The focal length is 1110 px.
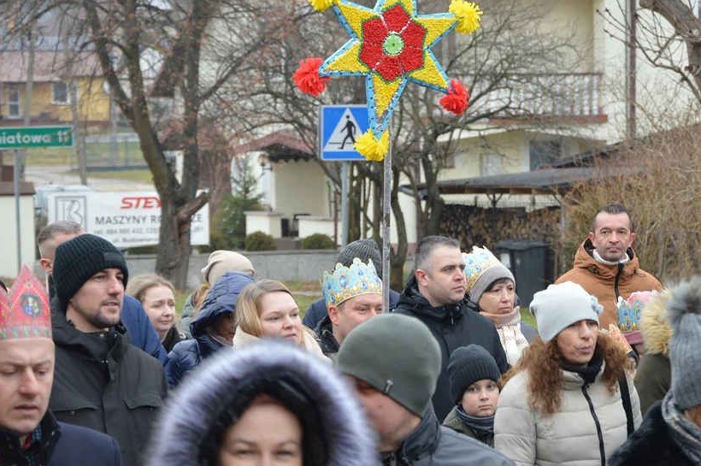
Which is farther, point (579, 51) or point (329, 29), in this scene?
point (579, 51)

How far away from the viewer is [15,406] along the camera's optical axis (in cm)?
307

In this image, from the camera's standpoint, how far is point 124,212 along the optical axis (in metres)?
22.9

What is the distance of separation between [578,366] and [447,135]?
903 inches

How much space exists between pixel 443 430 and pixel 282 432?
2.62ft

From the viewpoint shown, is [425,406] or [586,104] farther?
[586,104]

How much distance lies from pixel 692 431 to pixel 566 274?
3.98 meters

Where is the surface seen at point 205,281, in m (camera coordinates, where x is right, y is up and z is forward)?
(-0.93, -0.31, 7.23)

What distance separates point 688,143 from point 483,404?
1047 cm

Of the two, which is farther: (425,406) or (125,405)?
(125,405)

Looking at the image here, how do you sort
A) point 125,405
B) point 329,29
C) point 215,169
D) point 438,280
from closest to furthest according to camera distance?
point 125,405 → point 438,280 → point 329,29 → point 215,169

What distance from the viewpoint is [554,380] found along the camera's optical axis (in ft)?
14.3

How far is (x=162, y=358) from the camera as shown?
5.46m

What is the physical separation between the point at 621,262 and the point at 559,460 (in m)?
2.78

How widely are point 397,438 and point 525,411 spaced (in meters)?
1.51

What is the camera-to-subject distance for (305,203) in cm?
3714

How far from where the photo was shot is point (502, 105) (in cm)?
2436

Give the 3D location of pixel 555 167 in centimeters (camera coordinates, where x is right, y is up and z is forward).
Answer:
(422, 136, 2284)

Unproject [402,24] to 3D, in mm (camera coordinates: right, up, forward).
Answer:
(303, 1224, 6518)

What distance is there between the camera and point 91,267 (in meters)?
4.48

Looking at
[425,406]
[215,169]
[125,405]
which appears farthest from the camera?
[215,169]

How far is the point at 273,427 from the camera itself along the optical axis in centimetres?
241

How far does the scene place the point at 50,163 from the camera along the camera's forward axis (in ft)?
213
